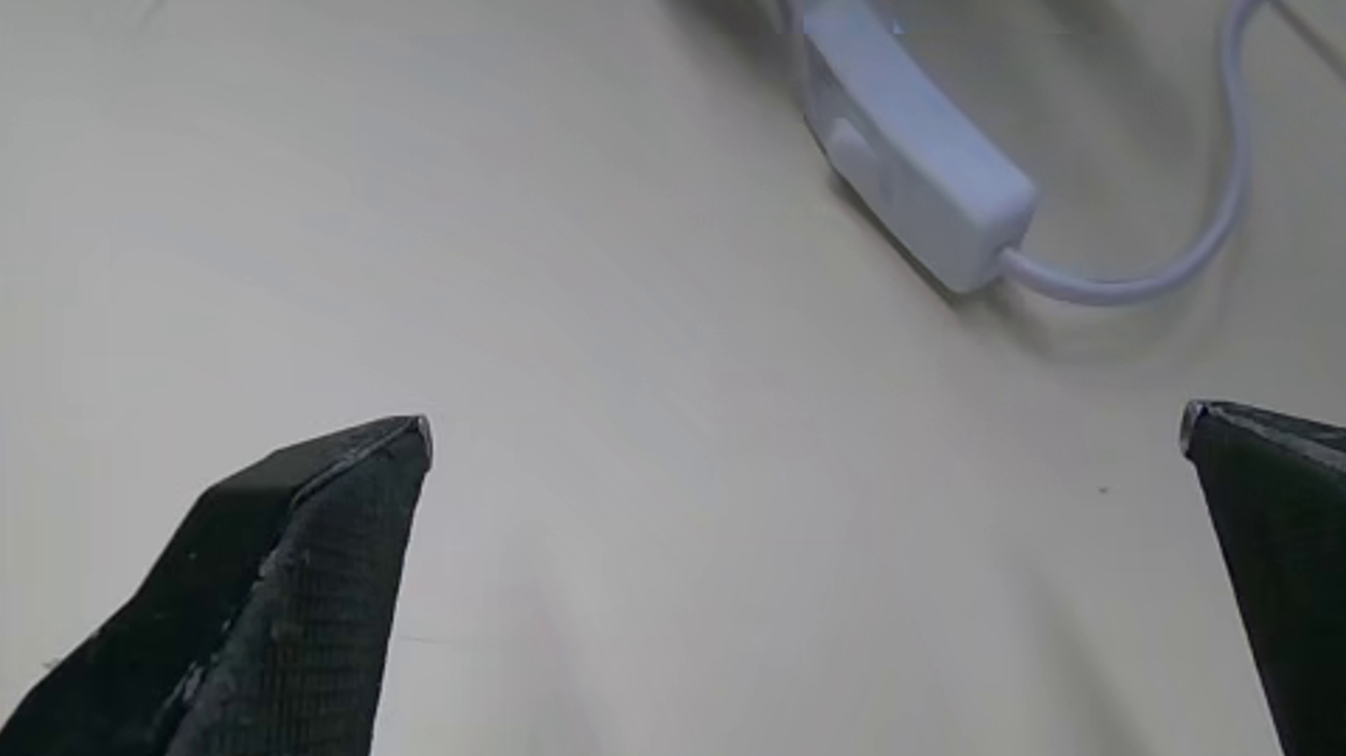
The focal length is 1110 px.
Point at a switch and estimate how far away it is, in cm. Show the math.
Pixel: (917, 178)
Opposite edges: (837, 176), (939, 89)
Span in the image = √((939 − 837)² + (176 − 89)²) = 134 px
Real span ≈ 2.4 cm
Depth = focal length × real span ÷ span in the image = 1110 × 2.4 ÷ 134 = 19.9 cm
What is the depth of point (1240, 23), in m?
0.245
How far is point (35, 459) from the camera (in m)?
0.175
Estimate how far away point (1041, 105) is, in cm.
22.9
